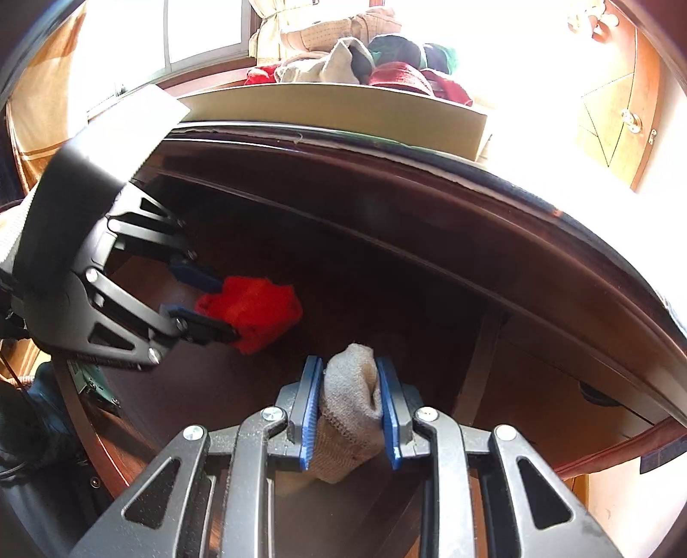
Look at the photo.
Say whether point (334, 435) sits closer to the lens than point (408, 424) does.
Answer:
No
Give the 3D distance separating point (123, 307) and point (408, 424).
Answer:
157mm
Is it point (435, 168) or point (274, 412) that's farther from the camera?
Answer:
Point (435, 168)
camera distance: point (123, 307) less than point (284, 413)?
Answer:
No
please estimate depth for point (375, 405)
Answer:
95mm
